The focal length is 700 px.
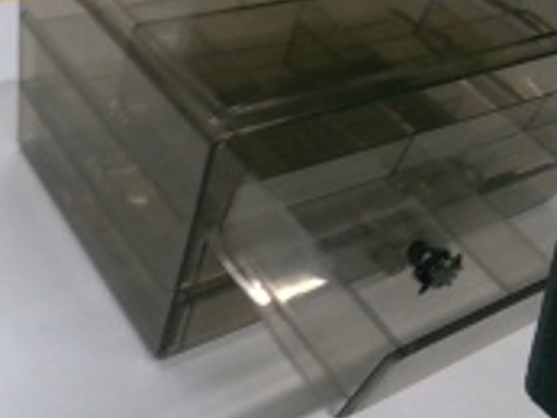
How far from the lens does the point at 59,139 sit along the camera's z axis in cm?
26.9

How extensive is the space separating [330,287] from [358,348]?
0.016 meters

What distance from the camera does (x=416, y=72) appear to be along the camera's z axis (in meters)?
0.237

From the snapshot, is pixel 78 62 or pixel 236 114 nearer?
pixel 236 114

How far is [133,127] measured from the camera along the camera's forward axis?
216 mm

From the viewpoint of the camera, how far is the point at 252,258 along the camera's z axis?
19.6 cm

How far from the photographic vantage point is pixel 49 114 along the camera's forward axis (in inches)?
10.64

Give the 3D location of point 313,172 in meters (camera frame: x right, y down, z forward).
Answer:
(0.010, -0.011, 0.223)

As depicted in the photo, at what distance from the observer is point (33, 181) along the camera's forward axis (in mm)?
301

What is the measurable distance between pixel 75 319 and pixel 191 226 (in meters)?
0.081

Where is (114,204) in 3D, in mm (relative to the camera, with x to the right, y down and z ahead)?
(-59, -2, 244)

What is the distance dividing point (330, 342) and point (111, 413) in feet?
0.320

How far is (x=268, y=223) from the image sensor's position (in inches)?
7.32

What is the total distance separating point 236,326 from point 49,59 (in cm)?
12.4

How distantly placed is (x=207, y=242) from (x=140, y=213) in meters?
0.032

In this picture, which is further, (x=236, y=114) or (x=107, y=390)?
(x=107, y=390)

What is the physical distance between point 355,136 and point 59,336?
12.6 centimetres

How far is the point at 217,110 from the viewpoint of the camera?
0.632 feet

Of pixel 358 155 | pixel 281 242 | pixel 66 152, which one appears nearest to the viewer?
pixel 281 242

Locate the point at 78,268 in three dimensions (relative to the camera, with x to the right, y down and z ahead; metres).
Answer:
(-0.081, 0.024, 0.273)

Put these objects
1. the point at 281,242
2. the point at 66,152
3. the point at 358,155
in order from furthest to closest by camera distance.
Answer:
the point at 66,152 → the point at 358,155 → the point at 281,242

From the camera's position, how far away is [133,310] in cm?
25.4
